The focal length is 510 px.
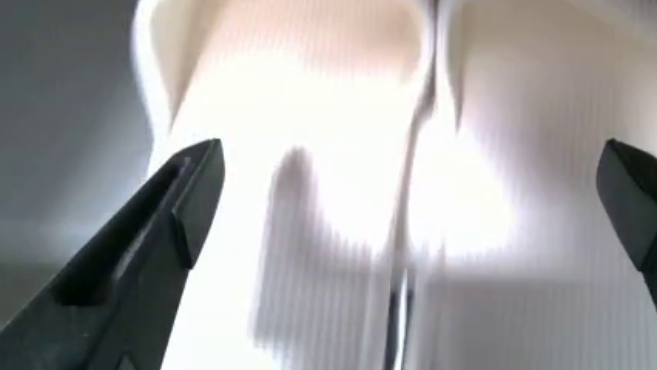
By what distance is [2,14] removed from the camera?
20.9 centimetres

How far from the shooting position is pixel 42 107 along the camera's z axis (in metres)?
0.190

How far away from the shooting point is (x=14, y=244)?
0.554 feet

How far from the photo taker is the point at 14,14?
20.9 centimetres

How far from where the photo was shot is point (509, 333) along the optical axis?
0.134m

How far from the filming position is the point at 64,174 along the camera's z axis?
17.6cm
